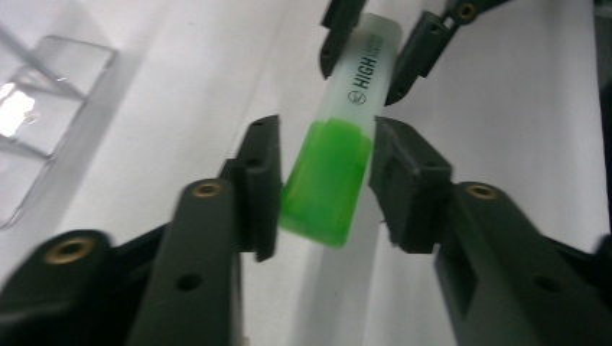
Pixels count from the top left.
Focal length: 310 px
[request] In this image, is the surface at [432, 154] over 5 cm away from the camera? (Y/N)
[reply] Y.
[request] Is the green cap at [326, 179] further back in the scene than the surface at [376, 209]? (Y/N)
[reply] N.
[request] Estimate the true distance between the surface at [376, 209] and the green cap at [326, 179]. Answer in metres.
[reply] 0.073 m.
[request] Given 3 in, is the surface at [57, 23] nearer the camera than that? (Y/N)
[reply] N.
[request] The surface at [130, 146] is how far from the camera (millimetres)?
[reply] 181 mm.
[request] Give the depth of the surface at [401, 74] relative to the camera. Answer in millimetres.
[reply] 133 mm.
